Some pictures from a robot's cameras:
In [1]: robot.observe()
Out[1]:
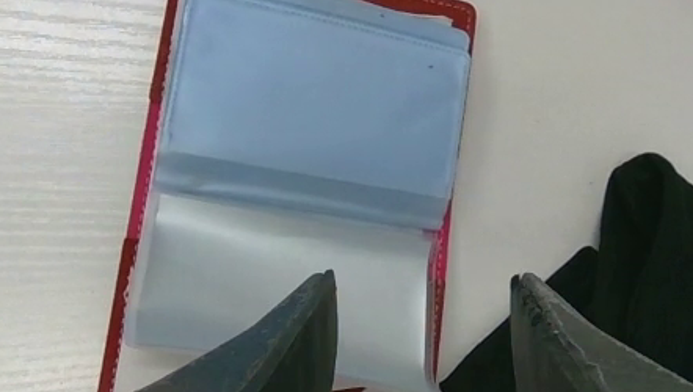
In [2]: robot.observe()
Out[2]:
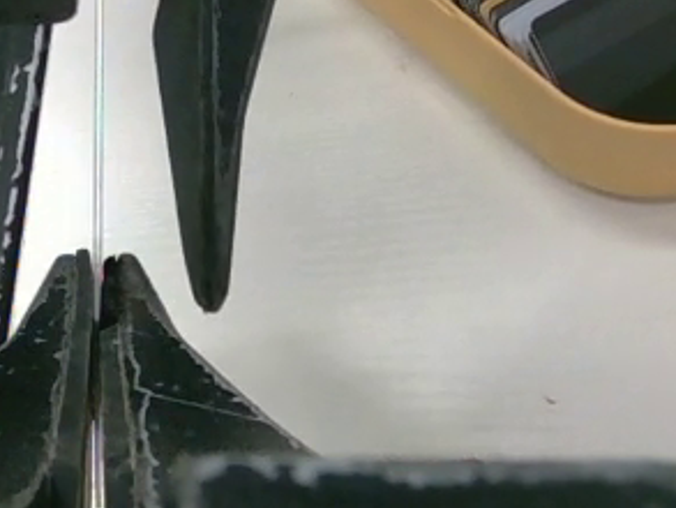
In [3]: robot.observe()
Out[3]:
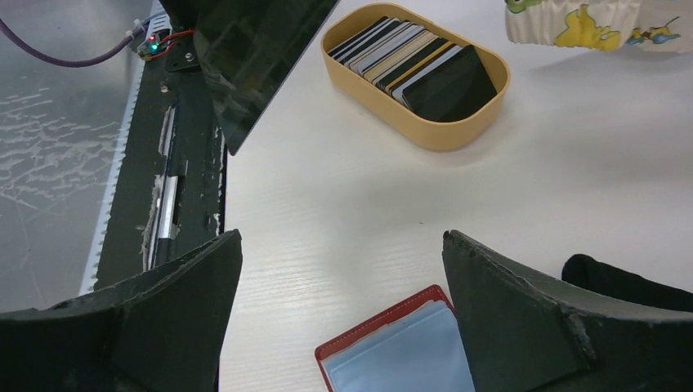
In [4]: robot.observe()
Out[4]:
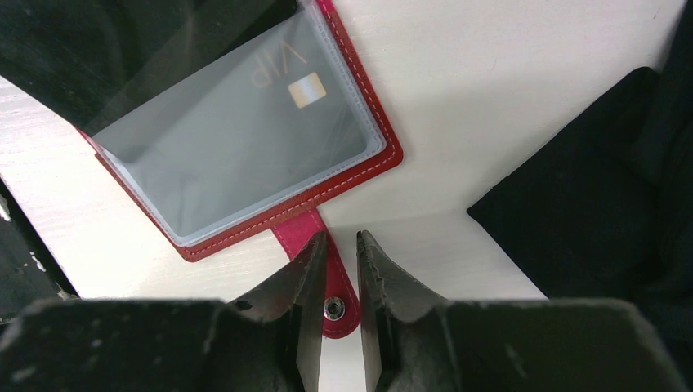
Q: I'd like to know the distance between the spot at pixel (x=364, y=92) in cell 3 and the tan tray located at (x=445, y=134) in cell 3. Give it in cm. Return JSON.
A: {"estimate_cm": 9.2}
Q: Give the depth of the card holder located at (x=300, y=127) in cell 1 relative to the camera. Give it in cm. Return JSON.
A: {"estimate_cm": 22.1}
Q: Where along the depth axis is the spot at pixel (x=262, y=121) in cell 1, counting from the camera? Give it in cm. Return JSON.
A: {"estimate_cm": 21.9}
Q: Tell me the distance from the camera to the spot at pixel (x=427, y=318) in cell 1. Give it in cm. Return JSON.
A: {"estimate_cm": 22.7}
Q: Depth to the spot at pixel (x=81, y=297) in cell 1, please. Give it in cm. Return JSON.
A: {"estimate_cm": 21.3}
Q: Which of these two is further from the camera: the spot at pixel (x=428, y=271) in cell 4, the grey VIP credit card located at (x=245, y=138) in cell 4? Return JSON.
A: {"estimate": "spot at pixel (x=428, y=271) in cell 4"}
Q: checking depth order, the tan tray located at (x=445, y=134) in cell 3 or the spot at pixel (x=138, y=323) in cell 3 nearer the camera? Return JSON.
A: {"estimate": "spot at pixel (x=138, y=323) in cell 3"}
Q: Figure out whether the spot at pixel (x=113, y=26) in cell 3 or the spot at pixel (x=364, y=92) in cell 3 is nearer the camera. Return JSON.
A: {"estimate": "spot at pixel (x=364, y=92) in cell 3"}
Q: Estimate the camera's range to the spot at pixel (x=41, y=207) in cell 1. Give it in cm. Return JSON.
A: {"estimate_cm": 21.3}
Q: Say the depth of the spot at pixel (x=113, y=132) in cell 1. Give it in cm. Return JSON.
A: {"estimate_cm": 22.1}
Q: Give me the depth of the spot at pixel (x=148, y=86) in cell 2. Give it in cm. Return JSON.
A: {"estimate_cm": 38.8}
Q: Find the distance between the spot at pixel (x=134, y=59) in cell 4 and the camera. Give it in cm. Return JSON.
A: {"estimate_cm": 11.2}
